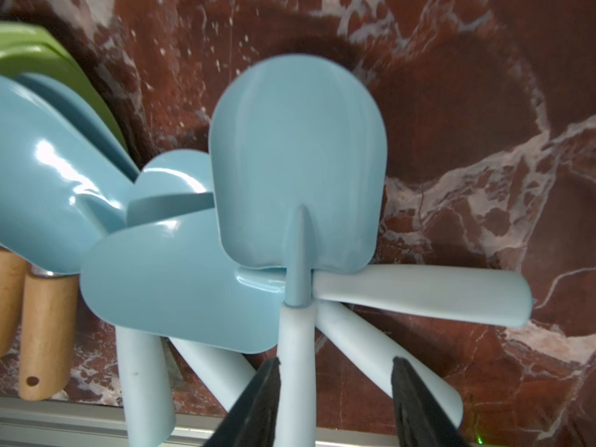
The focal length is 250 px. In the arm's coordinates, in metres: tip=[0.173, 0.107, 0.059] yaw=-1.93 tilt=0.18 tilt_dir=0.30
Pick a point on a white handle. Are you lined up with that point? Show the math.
White handle: at (370, 349)
Where the gripper would land: (344, 307)
Error right in the image ≈ 0.014 m
Error up in the image ≈ -0.019 m
Image right, in the arm's axes = (cos(yaw), sin(yaw)) = (cos(-1.93), sin(-1.93)) = (-0.352, -0.936)
Image up, in the arm's axes = (-sin(yaw), cos(yaw)) = (0.936, -0.352)
Move = error right × image right + error up × image up = 0.014 × (-0.352, -0.936) + (-0.019) × (0.936, -0.352) = (-0.023, -0.006) m
New position = tip + move = (0.173, 0.107) + (-0.023, -0.006) = (0.150, 0.101) m
Length of the move = √((-0.023)² + (-0.006)²) = 0.024 m
Lined up (within 0.02 m)? 0.024 ≥ 0.02, so no
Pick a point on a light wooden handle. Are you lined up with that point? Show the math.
Light wooden handle: at (50, 294)
Where the gripper would land: (344, 307)
Error right in the image ≈ -0.173 m
Error up in the image ≈ -0.005 m (measured in the arm's xy plane; from this camera angle, the point appears above the landing spot)
Image right, in the arm's axes = (cos(yaw), sin(yaw)) = (cos(-1.93), sin(-1.93)) = (-0.352, -0.936)
Image up, in the arm's axes = (-sin(yaw), cos(yaw)) = (0.936, -0.352)
Move = error right × image right + error up × image up = -0.173 × (-0.352, -0.936) + (-0.005) × (0.936, -0.352) = (0.056, 0.164) m
New position = tip + move = (0.173, 0.107) + (0.056, 0.164) = (0.229, 0.271) m
Length of the move = √(0.056² + 0.164²) = 0.173 m
Lined up (within 0.02 m)? 0.173 ≥ 0.02, so no
